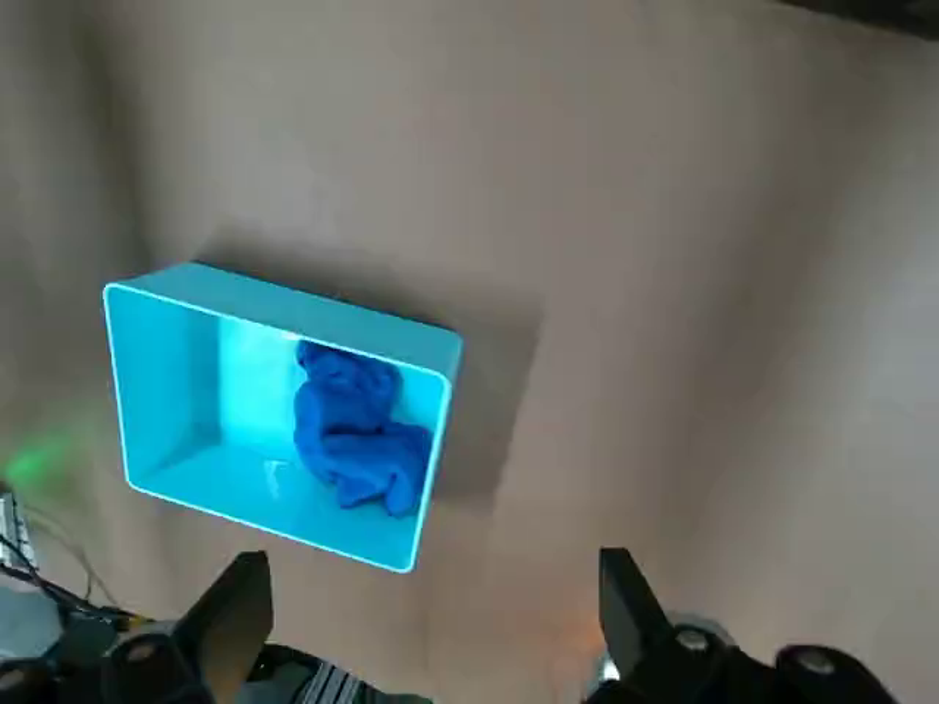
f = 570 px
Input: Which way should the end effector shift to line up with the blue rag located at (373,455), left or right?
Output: left
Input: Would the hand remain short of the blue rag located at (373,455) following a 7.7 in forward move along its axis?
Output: yes
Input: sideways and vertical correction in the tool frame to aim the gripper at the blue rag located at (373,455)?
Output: 3.6 in to the left, 3.7 in down
